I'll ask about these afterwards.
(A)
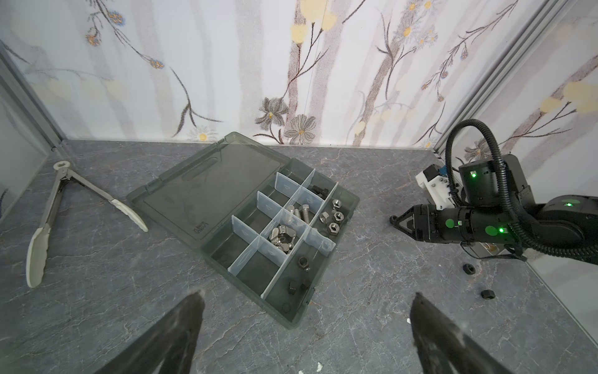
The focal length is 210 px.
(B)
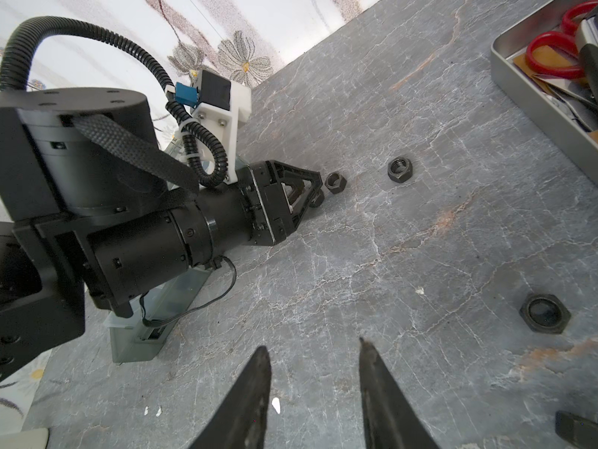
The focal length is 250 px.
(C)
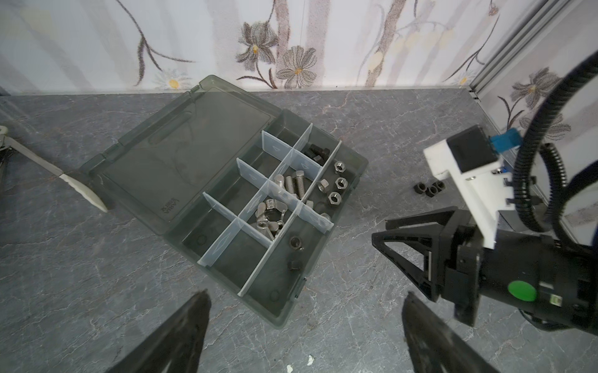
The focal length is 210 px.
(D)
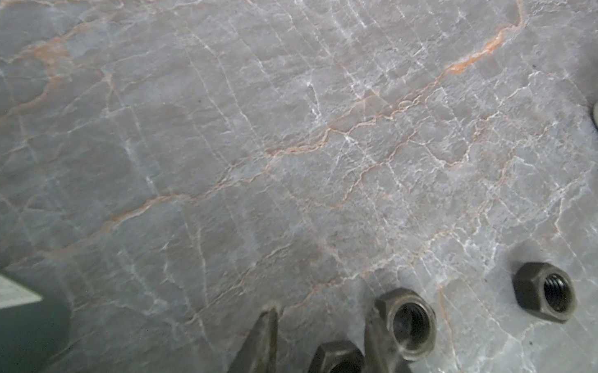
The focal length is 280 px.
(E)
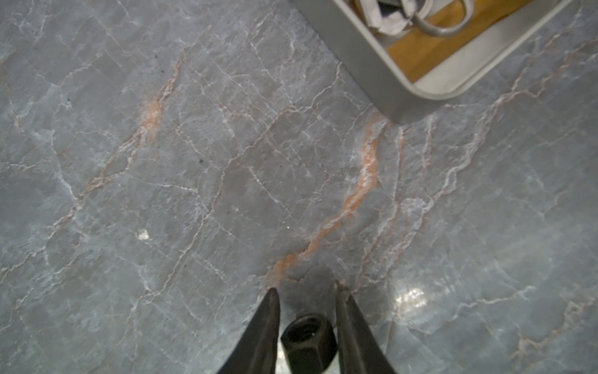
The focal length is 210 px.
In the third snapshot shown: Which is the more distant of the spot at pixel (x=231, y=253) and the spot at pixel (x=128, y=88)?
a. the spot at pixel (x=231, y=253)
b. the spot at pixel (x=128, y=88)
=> b
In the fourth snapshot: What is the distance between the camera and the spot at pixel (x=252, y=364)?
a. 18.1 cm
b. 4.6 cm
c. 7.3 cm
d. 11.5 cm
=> c
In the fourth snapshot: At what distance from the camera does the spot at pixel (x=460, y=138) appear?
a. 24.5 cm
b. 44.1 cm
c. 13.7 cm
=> c
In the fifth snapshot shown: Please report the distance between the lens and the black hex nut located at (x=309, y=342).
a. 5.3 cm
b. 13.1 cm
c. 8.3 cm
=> c
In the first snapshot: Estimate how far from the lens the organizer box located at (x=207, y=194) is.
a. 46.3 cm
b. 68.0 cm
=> a
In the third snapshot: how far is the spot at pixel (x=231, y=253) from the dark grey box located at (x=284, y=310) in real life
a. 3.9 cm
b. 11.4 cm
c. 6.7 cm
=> b
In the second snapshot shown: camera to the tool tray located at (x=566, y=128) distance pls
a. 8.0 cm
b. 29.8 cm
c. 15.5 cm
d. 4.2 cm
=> c
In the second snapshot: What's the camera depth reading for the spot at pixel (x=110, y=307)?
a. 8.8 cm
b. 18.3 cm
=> b
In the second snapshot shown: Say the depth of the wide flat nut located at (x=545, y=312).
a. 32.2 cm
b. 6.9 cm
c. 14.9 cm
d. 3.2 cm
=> c
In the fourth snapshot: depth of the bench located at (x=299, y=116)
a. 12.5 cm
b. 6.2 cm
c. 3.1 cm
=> a
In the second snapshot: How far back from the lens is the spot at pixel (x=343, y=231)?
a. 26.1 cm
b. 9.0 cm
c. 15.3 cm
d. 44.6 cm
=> a
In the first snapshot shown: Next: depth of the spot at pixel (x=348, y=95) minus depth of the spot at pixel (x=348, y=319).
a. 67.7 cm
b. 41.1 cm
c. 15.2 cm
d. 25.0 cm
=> d
